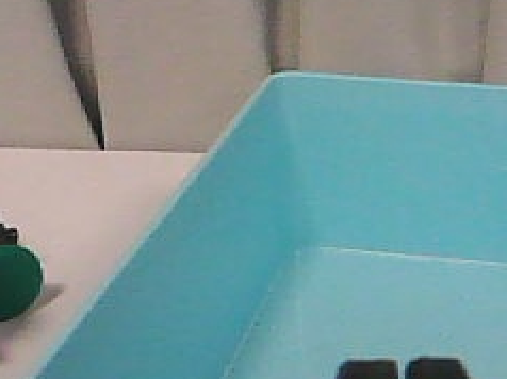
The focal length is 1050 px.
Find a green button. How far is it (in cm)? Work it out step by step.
Pixel: (1, 282)
Edge pixels: (2, 245), (2, 320)
Apparent size = 320 − 245 = 75 px
Actual size ≈ 3.7 cm
Distance = focal length × actual size ÷ apparent size = 1050 × 3.7 ÷ 75 = 51.8 cm
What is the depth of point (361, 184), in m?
0.55
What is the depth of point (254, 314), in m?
0.51
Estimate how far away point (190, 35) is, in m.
0.64
